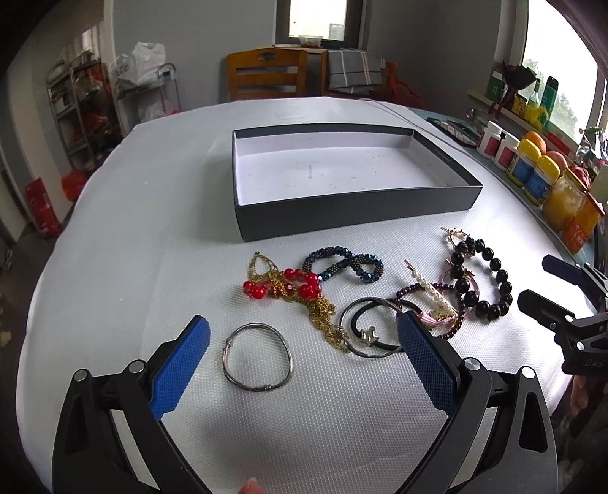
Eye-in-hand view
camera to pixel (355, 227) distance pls about 8.7 in
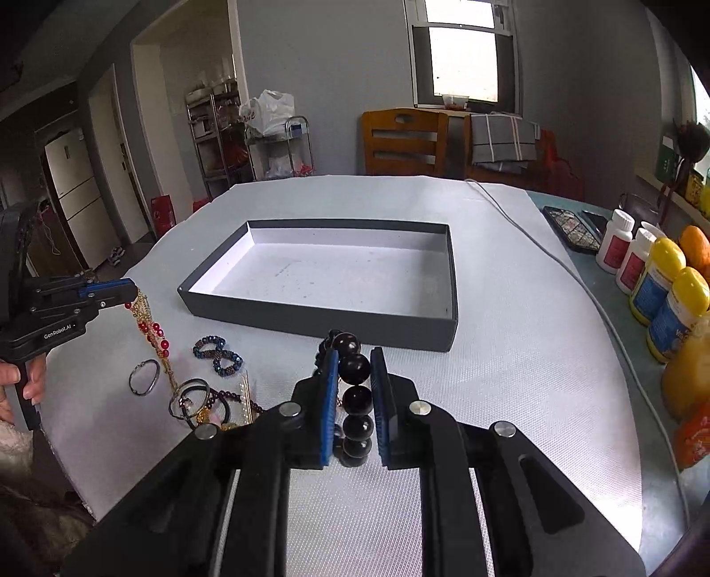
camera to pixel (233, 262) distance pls about 14.4 in
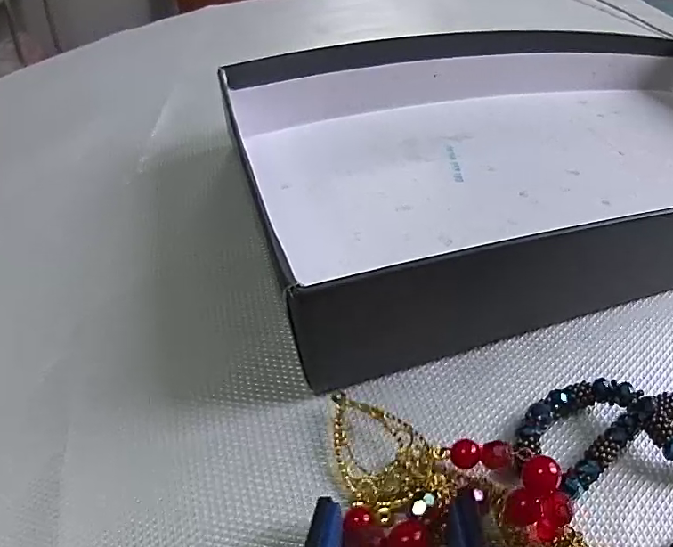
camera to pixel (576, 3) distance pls about 19.6 in
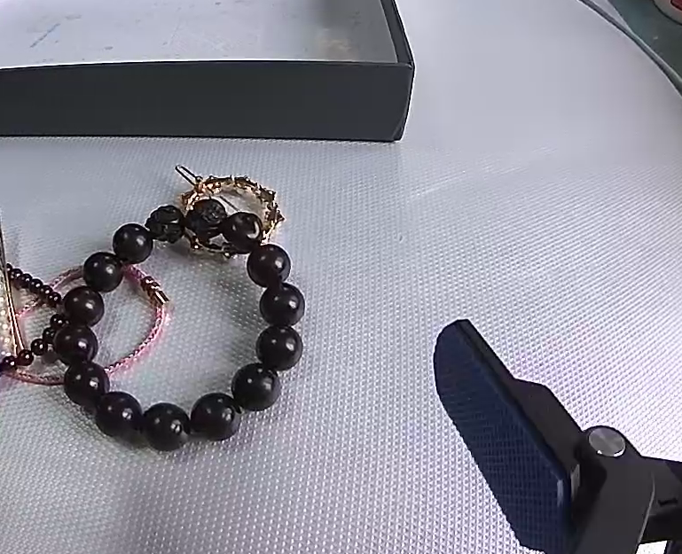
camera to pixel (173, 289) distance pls about 7.3 in
